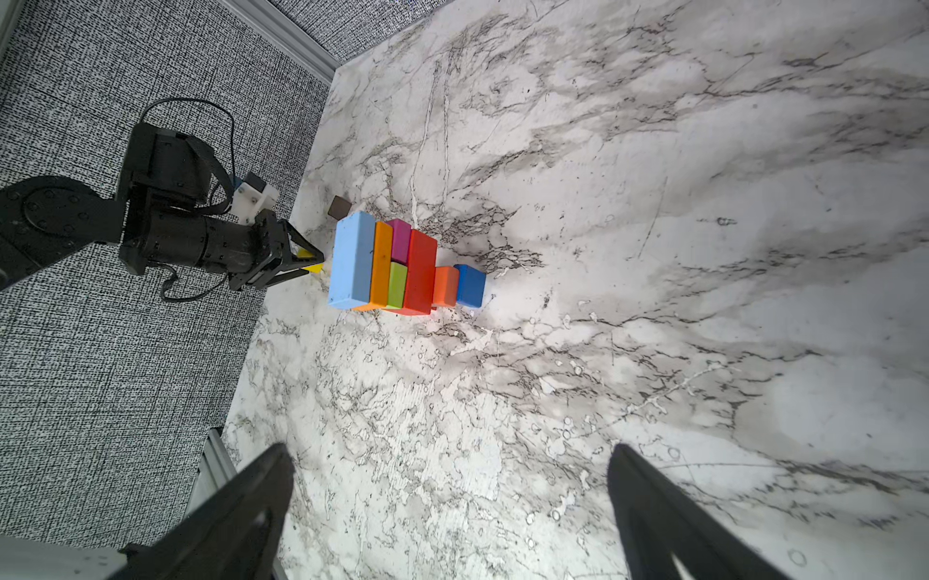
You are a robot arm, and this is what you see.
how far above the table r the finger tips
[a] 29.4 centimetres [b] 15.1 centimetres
b
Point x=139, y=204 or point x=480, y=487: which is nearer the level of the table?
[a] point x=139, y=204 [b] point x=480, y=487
b
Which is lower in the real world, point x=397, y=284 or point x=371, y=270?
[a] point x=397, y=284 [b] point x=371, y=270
a
